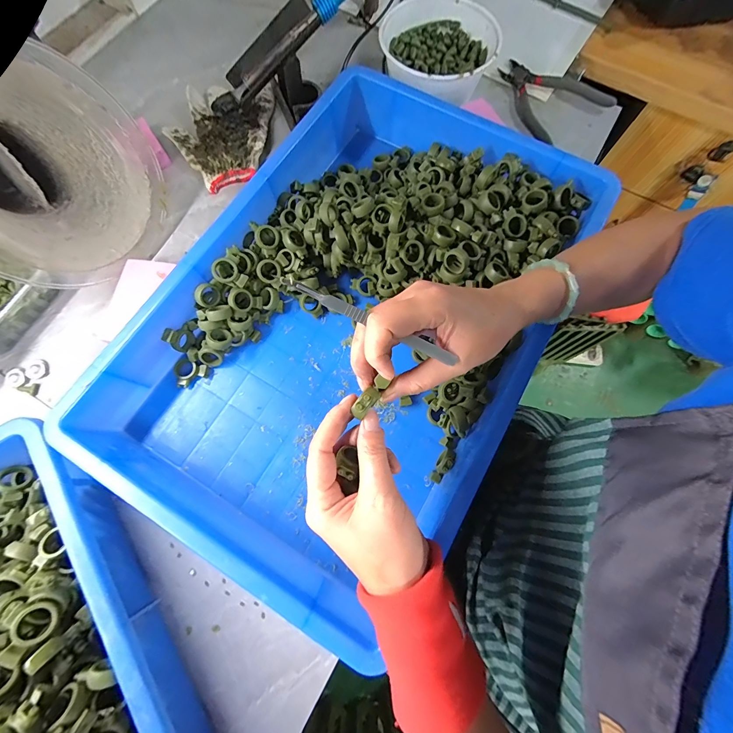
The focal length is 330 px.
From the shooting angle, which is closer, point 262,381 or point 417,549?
point 417,549

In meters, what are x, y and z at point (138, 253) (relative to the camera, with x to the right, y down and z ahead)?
(-0.299, -0.148, 0.428)

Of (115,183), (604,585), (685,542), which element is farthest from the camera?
(115,183)

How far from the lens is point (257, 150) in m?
0.476

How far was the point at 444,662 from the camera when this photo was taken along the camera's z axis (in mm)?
200

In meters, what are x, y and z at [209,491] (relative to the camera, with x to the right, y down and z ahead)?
(-0.169, 0.134, 0.350)

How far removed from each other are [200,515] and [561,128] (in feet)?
2.376

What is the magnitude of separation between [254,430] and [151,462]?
107mm

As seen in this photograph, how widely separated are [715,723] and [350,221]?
0.429m

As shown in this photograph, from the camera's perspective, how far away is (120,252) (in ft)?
1.348

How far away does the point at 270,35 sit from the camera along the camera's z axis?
1.363 ft

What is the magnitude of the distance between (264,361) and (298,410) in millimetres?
73

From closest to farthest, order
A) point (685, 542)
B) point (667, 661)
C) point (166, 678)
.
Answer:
point (667, 661) < point (685, 542) < point (166, 678)

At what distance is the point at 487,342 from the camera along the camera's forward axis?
9.59 inches

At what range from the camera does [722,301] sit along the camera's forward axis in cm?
24.6

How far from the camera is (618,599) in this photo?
191mm

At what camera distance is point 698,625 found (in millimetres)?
156

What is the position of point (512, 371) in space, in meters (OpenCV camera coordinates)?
(0.146, 0.005, 0.326)

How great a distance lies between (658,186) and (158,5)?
3.322 feet

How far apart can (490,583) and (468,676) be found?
0.137 m

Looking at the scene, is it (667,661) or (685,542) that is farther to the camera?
(685,542)

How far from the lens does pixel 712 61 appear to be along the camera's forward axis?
0.535m

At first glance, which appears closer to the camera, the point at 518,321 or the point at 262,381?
the point at 518,321
